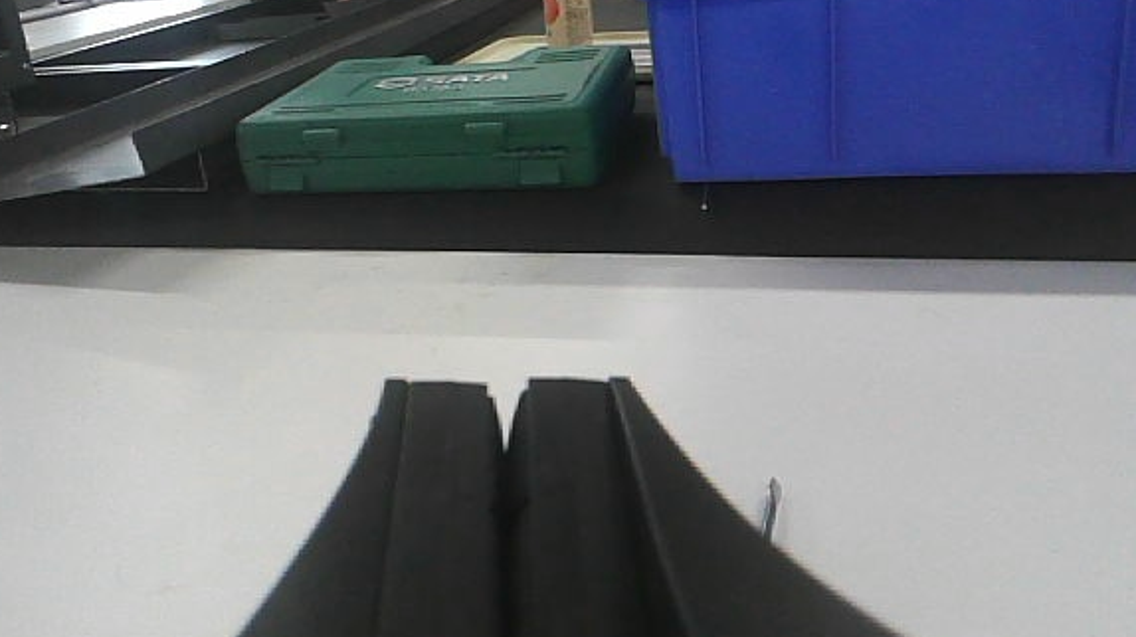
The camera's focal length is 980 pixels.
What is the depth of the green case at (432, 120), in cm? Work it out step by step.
Actual size ≈ 36.3 cm
Edges: (237, 126), (627, 116)
Size in pixels = √((627 - 237)² + (126 - 116)²) = 390 px
Depth = focal length · actual size / size in pixels = 980 · 36.3 / 390 = 91.2 cm
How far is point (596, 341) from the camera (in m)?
0.66
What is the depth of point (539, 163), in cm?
84.0
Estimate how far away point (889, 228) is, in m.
0.74
